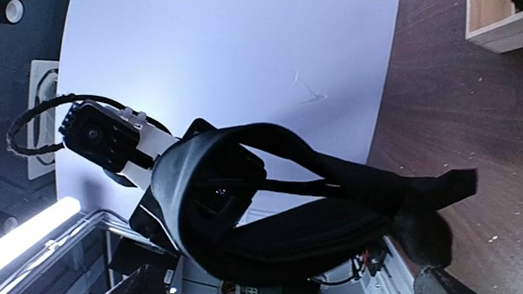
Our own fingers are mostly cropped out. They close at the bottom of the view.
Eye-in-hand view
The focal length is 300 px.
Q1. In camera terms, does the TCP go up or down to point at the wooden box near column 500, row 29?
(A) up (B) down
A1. (A) up

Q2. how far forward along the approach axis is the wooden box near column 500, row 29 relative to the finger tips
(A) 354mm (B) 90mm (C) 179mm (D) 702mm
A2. (C) 179mm

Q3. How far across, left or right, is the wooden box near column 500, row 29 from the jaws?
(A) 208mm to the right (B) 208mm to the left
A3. (A) 208mm to the right

